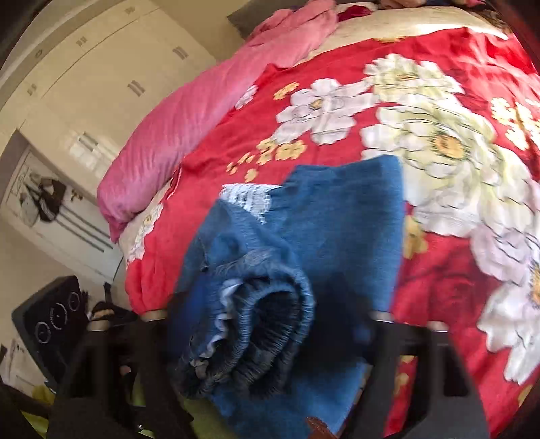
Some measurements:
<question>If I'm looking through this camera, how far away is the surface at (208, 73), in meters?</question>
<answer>about 0.516 m</answer>
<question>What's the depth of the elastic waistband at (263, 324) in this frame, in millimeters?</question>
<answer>about 101 mm</answer>
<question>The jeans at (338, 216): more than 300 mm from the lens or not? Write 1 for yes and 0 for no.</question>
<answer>0</answer>
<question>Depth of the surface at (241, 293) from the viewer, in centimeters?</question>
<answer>about 9.4 cm</answer>
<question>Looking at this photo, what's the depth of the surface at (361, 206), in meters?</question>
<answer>about 0.125 m</answer>
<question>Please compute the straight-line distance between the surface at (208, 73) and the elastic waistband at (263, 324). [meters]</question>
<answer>about 0.697 m</answer>
